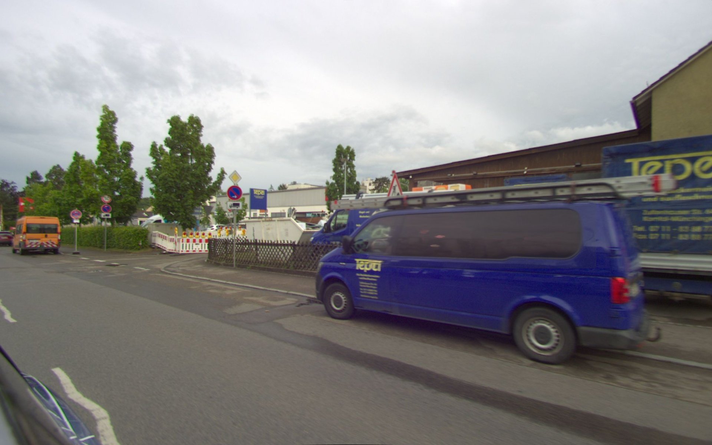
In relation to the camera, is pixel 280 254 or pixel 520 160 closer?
pixel 280 254

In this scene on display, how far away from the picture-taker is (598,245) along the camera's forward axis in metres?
4.08

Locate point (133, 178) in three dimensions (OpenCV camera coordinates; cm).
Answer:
(-1633, -309, 2779)

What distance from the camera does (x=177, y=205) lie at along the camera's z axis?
24615 mm

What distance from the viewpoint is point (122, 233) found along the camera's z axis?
2543 cm

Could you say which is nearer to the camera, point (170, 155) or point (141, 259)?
point (141, 259)

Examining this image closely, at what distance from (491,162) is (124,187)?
25.9 metres

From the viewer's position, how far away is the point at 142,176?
3000 cm

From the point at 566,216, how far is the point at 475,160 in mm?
19410

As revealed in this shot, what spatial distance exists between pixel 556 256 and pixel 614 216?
714 mm

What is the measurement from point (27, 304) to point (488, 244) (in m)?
8.92

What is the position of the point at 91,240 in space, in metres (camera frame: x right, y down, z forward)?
(-21.19, 1.55, 30.32)

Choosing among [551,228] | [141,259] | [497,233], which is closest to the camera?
[551,228]

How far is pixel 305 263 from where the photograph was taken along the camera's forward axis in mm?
12333

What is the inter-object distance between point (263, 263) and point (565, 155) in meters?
16.7

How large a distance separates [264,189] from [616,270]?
16370 millimetres

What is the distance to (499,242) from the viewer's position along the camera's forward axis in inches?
188

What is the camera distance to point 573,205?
4.31 m

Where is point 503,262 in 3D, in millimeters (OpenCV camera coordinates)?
(1928, 505, 4678)

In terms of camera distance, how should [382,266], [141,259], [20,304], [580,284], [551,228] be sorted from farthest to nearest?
[141,259] > [20,304] > [382,266] > [551,228] > [580,284]

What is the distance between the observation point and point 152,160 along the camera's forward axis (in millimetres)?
24861

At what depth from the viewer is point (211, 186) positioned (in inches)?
1050

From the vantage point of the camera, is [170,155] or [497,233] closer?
[497,233]
